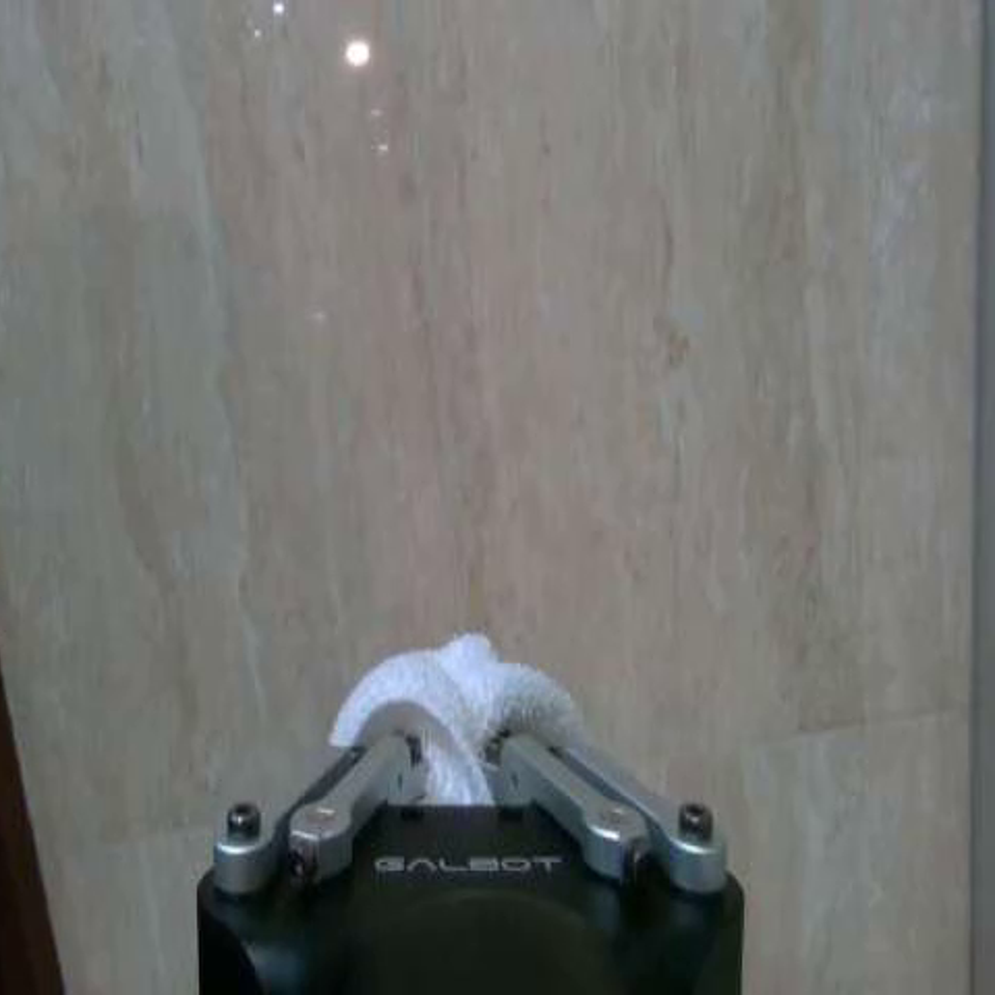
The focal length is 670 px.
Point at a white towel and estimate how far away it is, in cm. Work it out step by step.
Pixel: (452, 695)
Endpoints: (425, 780), (501, 661)
Apparent span = √((501 - 425)² + (780 - 661)²) = 141 px
True span ≈ 3.5 cm
Distance from the camera = focal length · true span / apparent span = 670 · 3.5 / 141 = 16.6 cm
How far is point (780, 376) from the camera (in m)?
0.321
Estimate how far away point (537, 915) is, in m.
0.114
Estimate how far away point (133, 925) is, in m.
0.363
